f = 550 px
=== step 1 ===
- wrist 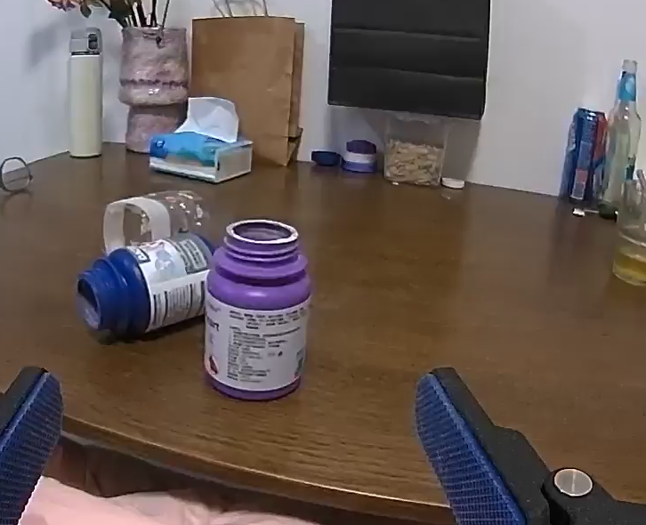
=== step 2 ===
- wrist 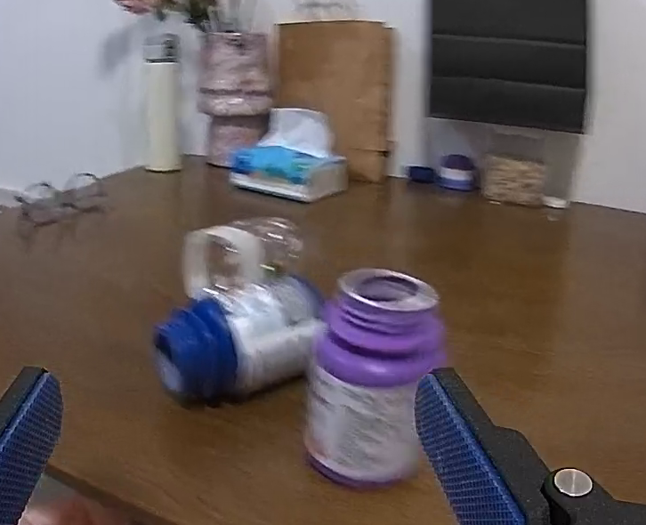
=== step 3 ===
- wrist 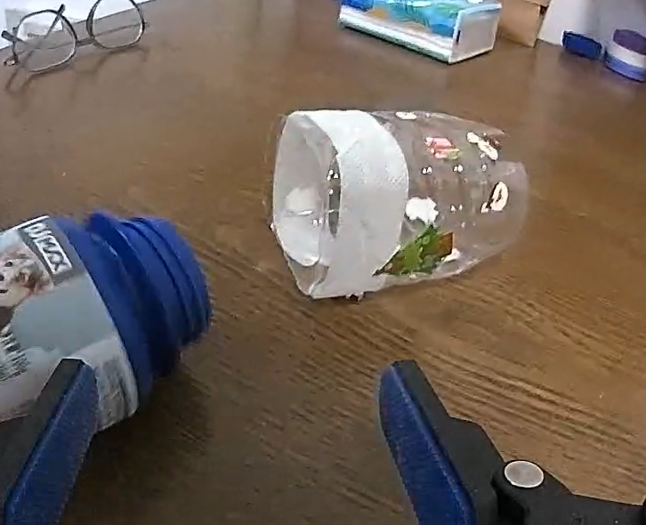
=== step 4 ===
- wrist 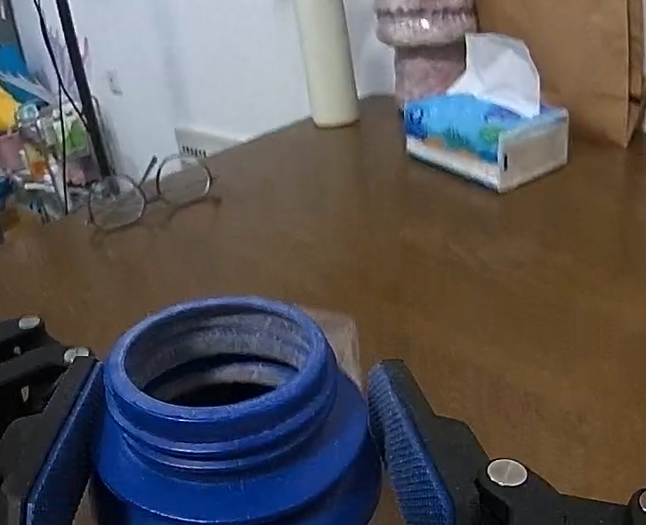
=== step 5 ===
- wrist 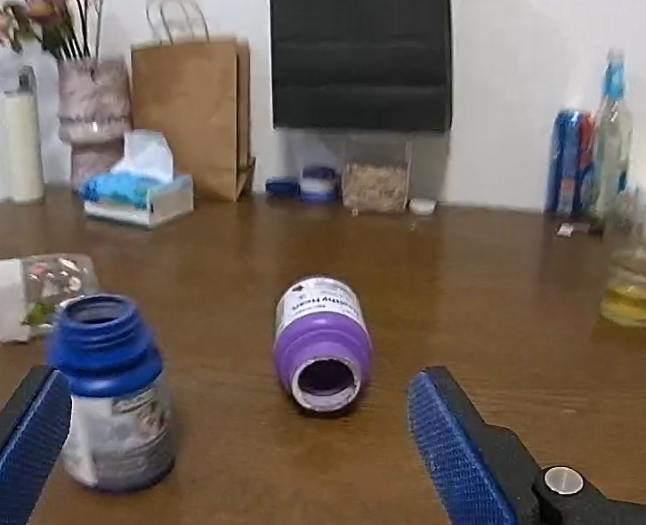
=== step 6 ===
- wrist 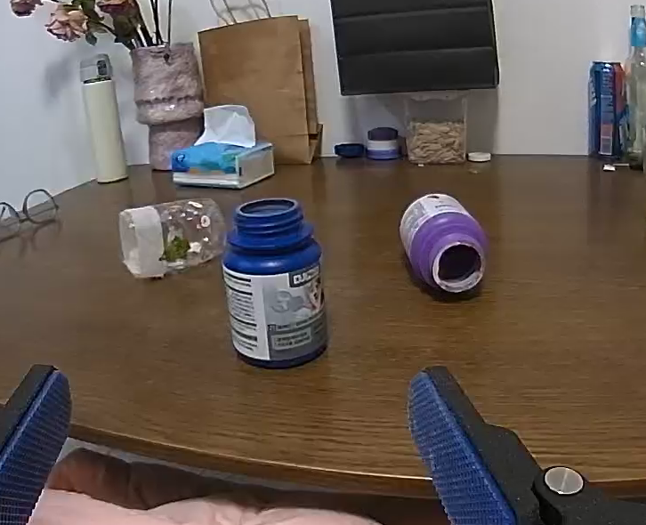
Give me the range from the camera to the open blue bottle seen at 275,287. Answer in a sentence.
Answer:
The camera is 32.8 cm from the open blue bottle seen at 275,287.
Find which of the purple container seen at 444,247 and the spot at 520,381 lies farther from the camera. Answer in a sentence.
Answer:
The purple container seen at 444,247 is further.
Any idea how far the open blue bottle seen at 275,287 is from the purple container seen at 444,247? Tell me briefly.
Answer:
Straight line: 14.3 cm.
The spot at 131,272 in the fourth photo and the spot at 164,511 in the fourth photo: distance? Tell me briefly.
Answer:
Roughly 35.5 cm in a straight line.
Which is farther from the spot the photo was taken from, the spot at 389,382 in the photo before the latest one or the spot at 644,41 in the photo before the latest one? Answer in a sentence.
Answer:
The spot at 644,41 in the photo before the latest one is further.
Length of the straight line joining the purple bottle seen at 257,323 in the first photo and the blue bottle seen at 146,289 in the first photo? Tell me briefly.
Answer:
About 9.6 cm, straight-line.
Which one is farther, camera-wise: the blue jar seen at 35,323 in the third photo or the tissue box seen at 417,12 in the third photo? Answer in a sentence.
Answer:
The tissue box is more distant.
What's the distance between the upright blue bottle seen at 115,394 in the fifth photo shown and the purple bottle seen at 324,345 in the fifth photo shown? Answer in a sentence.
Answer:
That's roughly 13.3 cm.
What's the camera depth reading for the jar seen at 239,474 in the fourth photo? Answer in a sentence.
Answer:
It's about 8.7 cm away.
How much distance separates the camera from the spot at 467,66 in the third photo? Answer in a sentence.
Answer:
That's 48.2 cm.
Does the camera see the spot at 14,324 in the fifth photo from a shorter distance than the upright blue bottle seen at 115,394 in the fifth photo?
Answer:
no
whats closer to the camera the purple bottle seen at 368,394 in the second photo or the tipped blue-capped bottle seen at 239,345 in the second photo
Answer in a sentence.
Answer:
The purple bottle is the nearer one.
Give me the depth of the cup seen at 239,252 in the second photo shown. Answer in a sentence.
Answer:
I'd estimate 42.7 cm.
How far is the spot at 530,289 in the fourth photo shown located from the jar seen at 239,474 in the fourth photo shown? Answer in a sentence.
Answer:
I get 28.6 cm.
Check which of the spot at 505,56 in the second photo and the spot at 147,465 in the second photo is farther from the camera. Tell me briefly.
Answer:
The spot at 505,56 in the second photo, I'd say.
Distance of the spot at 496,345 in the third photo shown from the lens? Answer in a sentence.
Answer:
I'd estimate 20.9 cm.
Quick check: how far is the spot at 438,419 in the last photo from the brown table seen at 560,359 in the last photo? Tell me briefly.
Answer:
26.8 cm or so.
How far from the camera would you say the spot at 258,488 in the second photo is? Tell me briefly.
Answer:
26.2 cm from the camera.
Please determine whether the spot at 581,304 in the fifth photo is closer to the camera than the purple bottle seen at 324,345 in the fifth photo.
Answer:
no
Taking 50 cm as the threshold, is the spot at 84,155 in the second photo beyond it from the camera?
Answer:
yes
